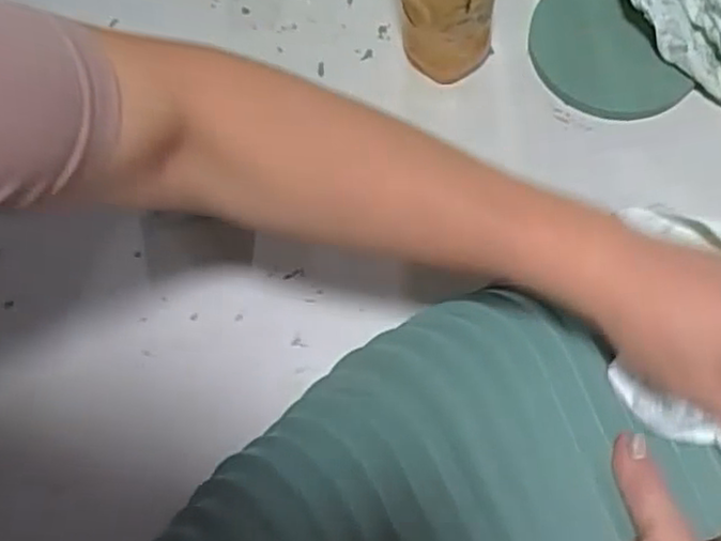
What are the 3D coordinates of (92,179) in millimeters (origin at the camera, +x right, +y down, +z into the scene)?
(-114, -40, 332)

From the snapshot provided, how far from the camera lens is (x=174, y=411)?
51.1cm

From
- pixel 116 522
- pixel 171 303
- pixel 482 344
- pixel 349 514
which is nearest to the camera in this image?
pixel 349 514

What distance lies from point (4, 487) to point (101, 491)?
0.056 meters

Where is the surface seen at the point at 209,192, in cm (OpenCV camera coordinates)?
(-6.7, -3.5, 34.0)

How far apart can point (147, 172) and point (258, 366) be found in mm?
215

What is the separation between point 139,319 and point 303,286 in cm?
11.5

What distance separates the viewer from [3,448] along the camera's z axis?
1.636 ft

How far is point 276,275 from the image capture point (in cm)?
53.5

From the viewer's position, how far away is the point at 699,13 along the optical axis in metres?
0.554

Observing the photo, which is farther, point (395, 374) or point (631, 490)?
point (395, 374)

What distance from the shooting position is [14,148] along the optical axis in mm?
281

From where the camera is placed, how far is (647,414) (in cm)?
35.3

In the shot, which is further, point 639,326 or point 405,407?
point 405,407

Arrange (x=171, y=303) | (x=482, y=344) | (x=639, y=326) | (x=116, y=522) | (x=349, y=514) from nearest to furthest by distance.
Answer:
(x=639, y=326) < (x=349, y=514) < (x=482, y=344) < (x=116, y=522) < (x=171, y=303)

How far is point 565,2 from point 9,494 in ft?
1.877

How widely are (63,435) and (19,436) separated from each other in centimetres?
2.6

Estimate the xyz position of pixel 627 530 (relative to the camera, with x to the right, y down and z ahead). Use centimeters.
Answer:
(12.9, 12.6, 34.2)

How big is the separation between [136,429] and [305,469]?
18.2 cm

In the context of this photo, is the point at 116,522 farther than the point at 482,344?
Yes

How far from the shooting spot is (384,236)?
34.3 cm

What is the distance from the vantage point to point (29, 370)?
52.0 cm

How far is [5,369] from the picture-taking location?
51.9 centimetres
